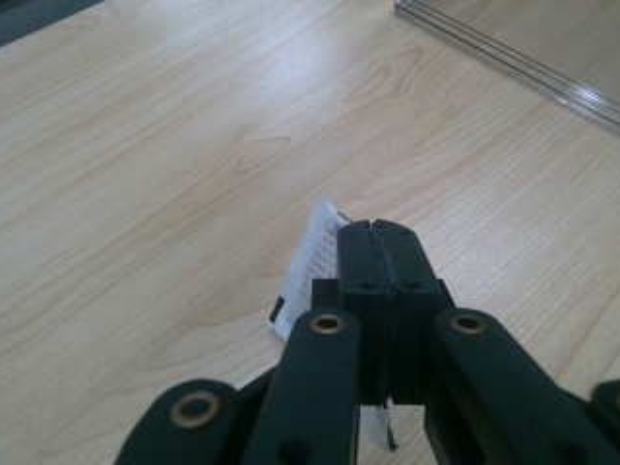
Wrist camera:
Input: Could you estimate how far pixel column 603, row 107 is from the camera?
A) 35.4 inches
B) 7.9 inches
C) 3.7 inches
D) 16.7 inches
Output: B
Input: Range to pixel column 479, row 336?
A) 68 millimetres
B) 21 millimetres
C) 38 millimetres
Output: A
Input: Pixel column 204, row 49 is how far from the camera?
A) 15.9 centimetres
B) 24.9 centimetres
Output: B
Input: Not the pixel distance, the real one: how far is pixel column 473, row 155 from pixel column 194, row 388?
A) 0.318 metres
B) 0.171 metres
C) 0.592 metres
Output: B
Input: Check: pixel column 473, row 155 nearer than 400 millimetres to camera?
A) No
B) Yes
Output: B
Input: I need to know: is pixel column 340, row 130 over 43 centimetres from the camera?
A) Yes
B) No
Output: B
